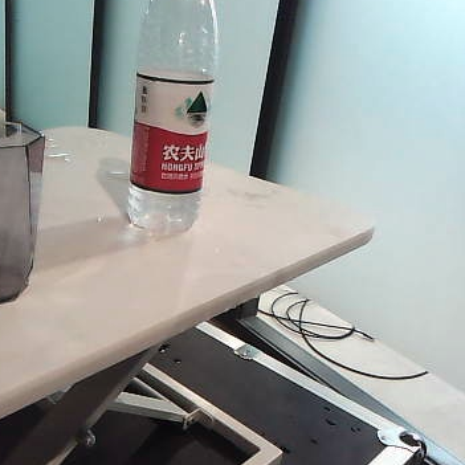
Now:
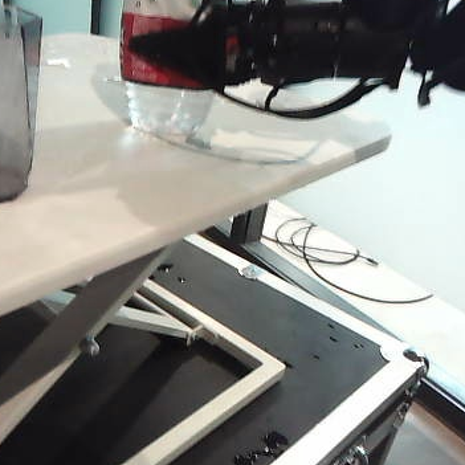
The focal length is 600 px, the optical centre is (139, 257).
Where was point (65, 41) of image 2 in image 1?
[66, 134]
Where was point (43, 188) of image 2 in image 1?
[43, 286]
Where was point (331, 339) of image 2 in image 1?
[329, 423]
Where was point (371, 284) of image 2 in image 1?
[368, 359]
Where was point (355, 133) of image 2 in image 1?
[340, 225]
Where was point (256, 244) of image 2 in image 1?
[252, 319]
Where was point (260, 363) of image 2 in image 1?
[257, 449]
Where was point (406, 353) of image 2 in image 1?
[403, 436]
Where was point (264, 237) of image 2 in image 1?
[260, 312]
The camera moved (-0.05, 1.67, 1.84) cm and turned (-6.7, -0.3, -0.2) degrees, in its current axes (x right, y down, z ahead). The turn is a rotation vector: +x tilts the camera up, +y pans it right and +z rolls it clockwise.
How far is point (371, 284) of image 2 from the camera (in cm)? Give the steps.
Same point in image 1: (368, 359)
Lens distortion: small
Without the rotation = (368, 359) rotated by (6.7, 0.3, 0.2) degrees = (368, 289)
Shift in y = 289 - 284 = 5 px, too small to triangulate
Depth by eye: about 166.8 cm
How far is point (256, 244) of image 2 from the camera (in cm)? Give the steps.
Same point in image 1: (252, 319)
Lens distortion: small
Without the rotation = (252, 319) rotated by (6.7, 0.3, 0.2) degrees = (255, 249)
Shift in y = 249 - 244 = 5 px, too small to triangulate
Depth by eye: about 184.3 cm
